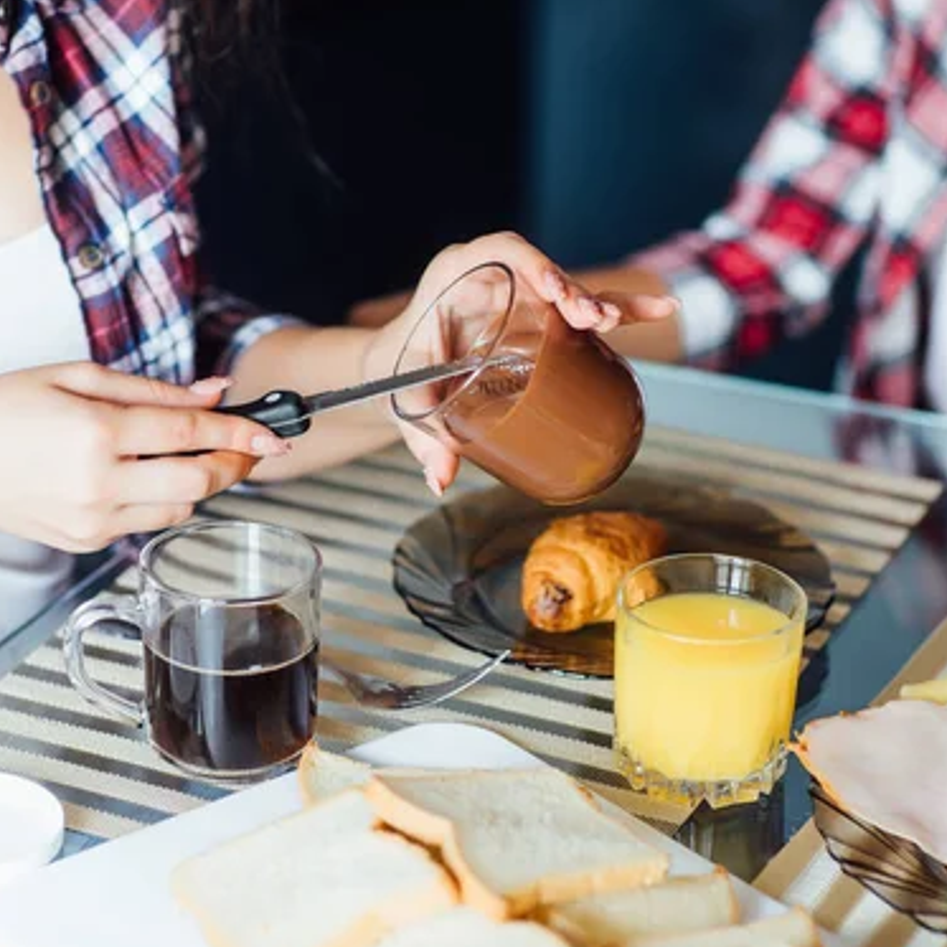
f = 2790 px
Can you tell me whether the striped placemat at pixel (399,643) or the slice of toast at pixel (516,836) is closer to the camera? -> The slice of toast
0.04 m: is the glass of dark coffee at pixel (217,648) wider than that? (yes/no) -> Yes
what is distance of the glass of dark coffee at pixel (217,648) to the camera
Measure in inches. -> Roughly 40 in
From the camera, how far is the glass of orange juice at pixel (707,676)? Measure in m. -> Roughly 1.01 m
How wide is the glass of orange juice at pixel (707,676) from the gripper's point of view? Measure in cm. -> Roughly 7 cm
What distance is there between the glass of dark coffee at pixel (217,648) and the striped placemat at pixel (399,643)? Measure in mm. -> Roughly 142 mm
